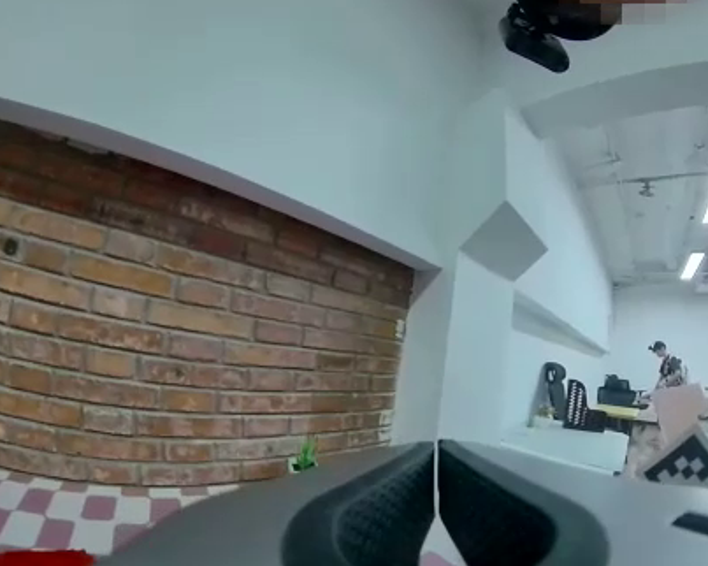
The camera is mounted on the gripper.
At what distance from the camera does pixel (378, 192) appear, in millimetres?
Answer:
Looks like 699 millimetres.
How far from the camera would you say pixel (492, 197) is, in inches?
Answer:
Roughly 28.1 inches from the viewpoint.
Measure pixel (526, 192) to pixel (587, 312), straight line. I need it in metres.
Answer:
Roughly 2.292 metres.
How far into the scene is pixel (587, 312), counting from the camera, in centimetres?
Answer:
Pixel (587, 312) sits about 203.9 centimetres away.
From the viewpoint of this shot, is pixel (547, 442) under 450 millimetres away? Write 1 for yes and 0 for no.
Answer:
0
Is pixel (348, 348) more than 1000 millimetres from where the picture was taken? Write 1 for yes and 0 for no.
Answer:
0
